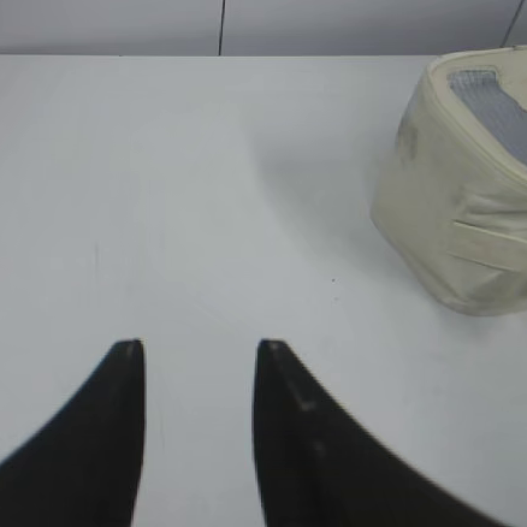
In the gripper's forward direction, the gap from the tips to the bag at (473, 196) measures 9.4 inches.
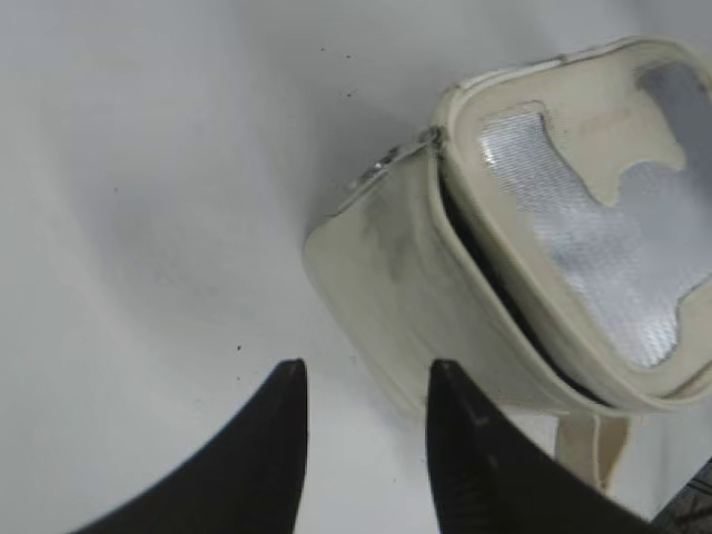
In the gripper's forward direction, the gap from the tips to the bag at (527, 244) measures 3.3 inches.
